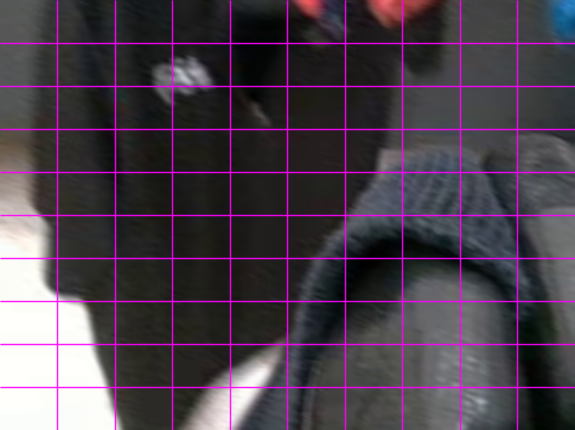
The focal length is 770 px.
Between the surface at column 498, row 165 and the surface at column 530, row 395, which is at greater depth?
The surface at column 498, row 165.
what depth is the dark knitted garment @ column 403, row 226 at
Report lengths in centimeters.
~6.6cm.
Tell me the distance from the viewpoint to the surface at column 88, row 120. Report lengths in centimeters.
~51.8cm.
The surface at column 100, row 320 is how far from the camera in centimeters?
~67.2cm.
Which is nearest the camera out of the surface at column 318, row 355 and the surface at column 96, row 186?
The surface at column 318, row 355.
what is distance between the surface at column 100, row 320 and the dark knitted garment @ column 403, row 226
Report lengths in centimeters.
~63.5cm.
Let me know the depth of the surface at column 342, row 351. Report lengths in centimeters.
~6.2cm.
